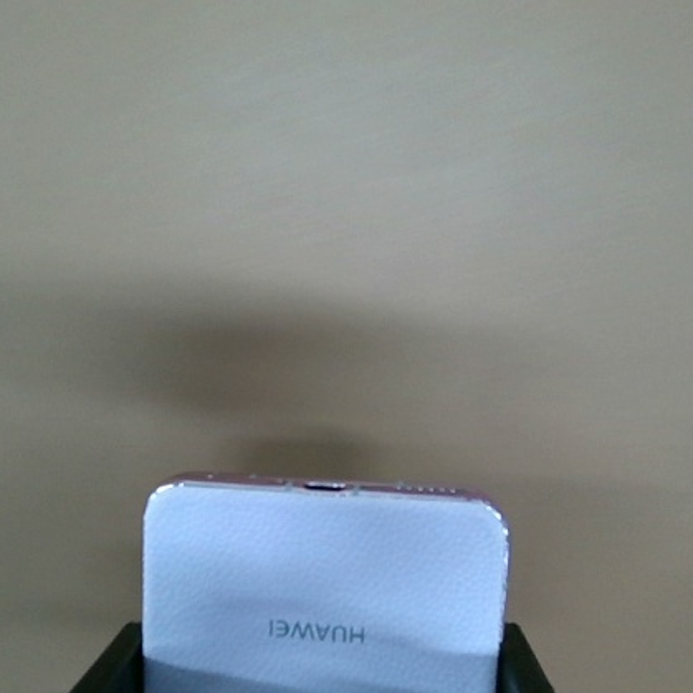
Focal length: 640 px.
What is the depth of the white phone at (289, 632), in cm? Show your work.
Actual size ≈ 7.2 cm
Opposite edges: (144, 632), (501, 632)
Size in pixels = 501 - 144 = 357 px
Distance = focal length · actual size / size in pixels = 640 · 7.2 / 357 = 12.9 cm
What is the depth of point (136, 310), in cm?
20.2
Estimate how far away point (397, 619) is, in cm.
12.6
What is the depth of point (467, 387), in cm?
21.5
